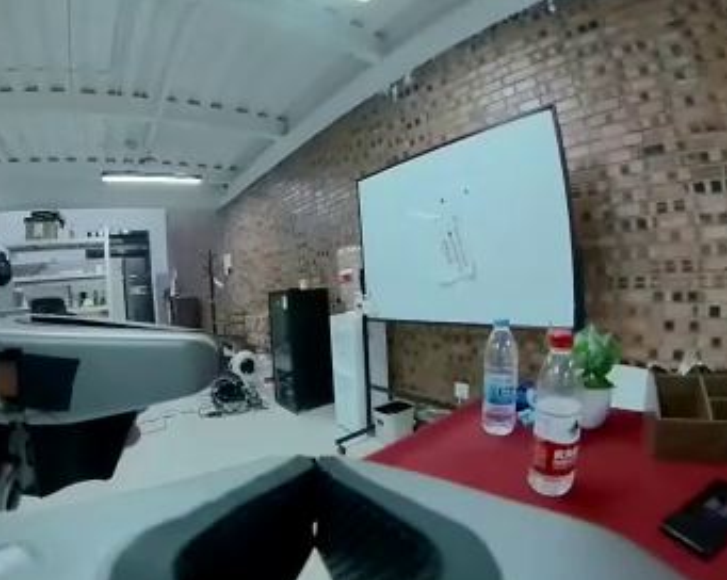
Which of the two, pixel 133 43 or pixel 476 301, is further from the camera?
pixel 133 43

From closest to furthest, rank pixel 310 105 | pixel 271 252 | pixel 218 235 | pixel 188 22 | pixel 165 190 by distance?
pixel 188 22
pixel 310 105
pixel 271 252
pixel 165 190
pixel 218 235

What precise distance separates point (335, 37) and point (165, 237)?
5568 mm

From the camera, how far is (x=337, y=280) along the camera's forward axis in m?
2.789

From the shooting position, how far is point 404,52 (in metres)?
2.098

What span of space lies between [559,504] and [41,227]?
4929 millimetres

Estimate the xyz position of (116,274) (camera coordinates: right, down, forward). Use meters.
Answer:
(-4.002, -0.288, 4.327)

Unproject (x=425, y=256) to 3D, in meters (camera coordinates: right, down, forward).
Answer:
(0.334, -0.178, 1.736)

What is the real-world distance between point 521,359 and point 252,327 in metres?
2.568

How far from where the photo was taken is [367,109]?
95.13 inches

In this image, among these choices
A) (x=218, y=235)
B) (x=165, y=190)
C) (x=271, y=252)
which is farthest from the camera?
(x=218, y=235)

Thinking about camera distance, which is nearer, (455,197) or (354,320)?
(455,197)

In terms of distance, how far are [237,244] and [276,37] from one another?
9.831 feet

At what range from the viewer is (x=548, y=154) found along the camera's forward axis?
123.1 centimetres

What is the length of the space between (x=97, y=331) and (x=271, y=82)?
334.0cm

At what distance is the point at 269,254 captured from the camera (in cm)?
370.6

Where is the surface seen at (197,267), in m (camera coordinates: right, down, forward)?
(-3.347, -0.473, 5.957)

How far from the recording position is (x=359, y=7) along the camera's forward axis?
1.914 m

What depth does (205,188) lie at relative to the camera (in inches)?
182.15

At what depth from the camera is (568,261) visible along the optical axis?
121.3cm

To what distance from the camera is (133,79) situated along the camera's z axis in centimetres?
210.4

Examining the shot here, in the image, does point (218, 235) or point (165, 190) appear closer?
point (165, 190)

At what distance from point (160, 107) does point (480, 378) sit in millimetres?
3342
